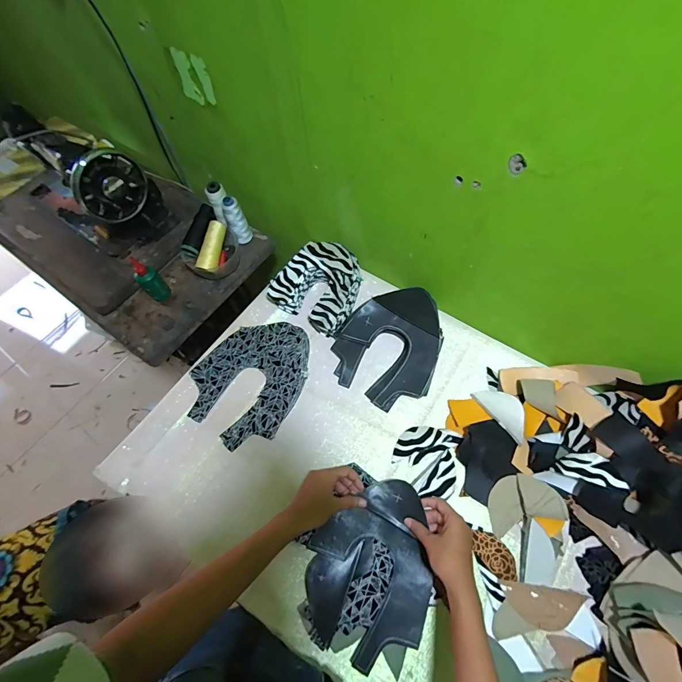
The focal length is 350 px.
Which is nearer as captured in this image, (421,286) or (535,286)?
(535,286)

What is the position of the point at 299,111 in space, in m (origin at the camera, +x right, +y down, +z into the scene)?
(-0.064, -0.356, 0.540)

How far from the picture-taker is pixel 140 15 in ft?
1.89

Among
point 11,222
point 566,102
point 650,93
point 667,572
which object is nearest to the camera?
point 650,93

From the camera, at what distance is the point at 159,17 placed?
1.830 feet

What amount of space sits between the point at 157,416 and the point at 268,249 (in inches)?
17.07

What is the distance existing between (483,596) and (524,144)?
58.7cm

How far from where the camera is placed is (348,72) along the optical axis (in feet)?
1.44

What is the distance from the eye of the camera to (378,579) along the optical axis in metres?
0.50

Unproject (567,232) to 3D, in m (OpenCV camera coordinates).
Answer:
(0.271, -0.130, 0.417)

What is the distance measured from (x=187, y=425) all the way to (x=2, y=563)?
72.0cm

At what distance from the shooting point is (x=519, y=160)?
0.40 metres

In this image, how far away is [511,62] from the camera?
33.3 cm

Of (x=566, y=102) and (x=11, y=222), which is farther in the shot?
(x=11, y=222)

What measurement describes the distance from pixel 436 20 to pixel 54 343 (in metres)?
1.85

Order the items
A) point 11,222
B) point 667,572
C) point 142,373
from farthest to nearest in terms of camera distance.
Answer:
point 142,373, point 11,222, point 667,572

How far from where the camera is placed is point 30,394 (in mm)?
1440

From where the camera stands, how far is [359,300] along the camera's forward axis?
746 millimetres

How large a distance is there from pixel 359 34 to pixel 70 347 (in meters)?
1.68

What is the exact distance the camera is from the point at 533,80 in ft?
1.09

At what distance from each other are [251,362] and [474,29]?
1.808 ft

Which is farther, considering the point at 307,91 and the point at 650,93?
the point at 307,91

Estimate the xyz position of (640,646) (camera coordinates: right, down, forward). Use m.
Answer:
(0.362, 0.369, 0.421)
